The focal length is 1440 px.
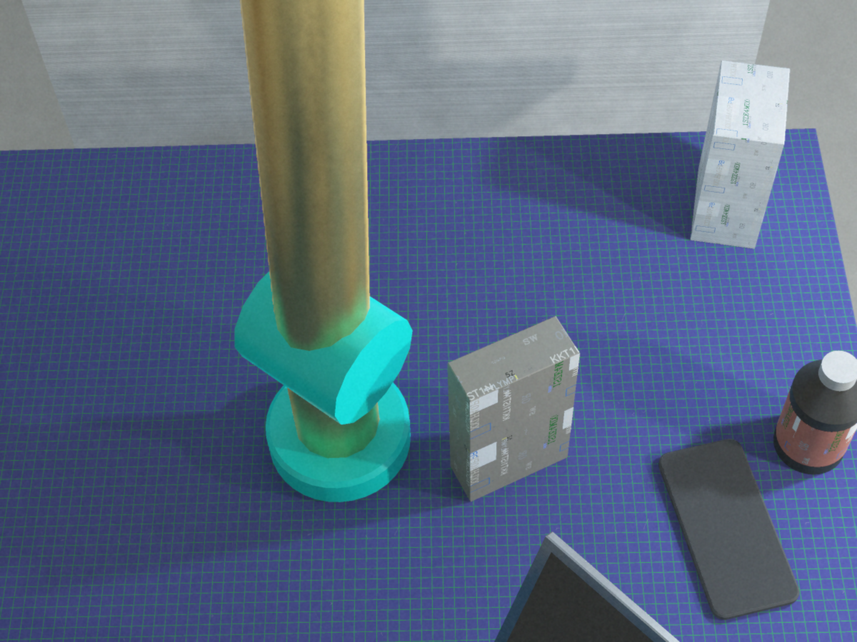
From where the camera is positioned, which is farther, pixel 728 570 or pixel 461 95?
pixel 461 95

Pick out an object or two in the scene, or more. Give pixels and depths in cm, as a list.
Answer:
- bottle (818, 414): 117.0 cm

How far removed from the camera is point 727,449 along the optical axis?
1.251 m

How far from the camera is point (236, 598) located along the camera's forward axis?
1198 mm

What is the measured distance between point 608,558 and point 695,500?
3.58 inches

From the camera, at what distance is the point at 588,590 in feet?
3.256

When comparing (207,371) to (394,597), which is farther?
(207,371)

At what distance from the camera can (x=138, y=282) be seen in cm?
137.3

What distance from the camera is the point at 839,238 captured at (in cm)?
229.7

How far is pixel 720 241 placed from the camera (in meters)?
1.375

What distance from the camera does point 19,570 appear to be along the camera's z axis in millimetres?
1217

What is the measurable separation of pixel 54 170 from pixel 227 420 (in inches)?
13.75

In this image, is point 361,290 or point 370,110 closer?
point 361,290

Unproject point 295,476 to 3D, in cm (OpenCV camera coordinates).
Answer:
(-11.3, 13.2, 122.2)

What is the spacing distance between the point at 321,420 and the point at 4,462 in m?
0.308

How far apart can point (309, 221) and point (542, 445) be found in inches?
13.86

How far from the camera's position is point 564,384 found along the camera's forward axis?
1.144 m

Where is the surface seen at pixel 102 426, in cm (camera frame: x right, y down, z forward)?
(-29.1, 9.5, 128.9)
